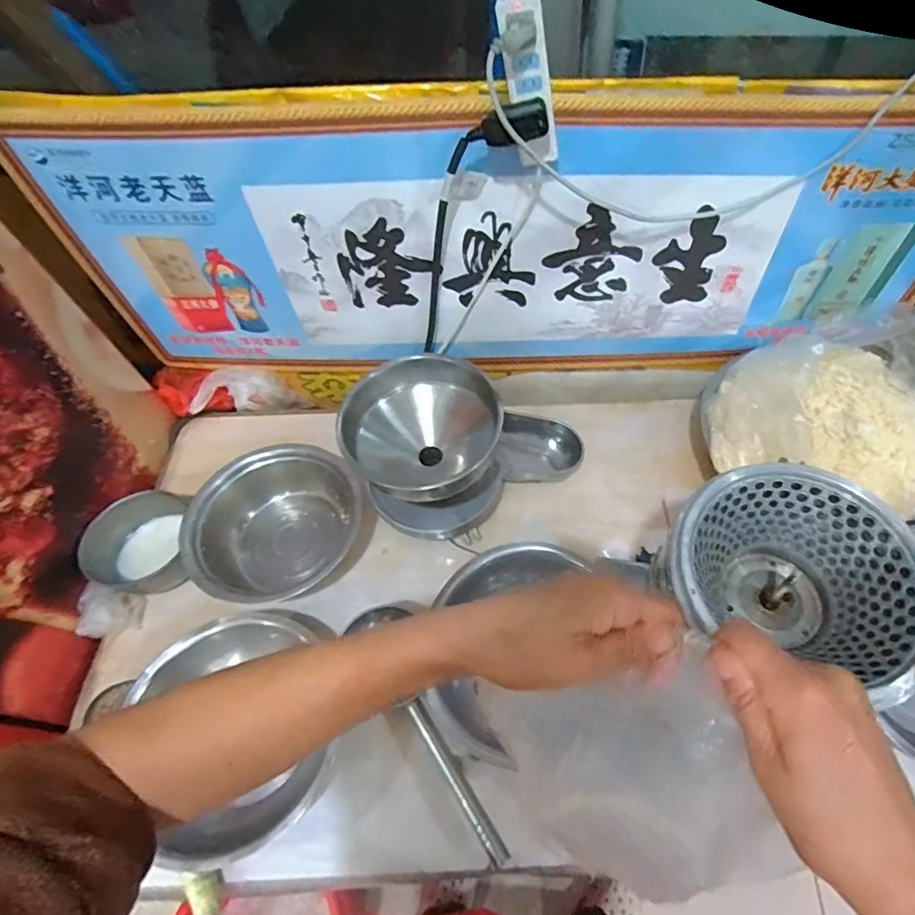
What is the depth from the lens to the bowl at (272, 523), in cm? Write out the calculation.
Edge pixels: (181, 523), (361, 523)
Physical size across the line of sight ≈ 31.8 cm
Size in the image = 361 - 181 = 180 px
Focal length ≈ 530 px
Depth = focal length · physical size / size in the image = 530 · 31.8 / 180 = 93.6 cm
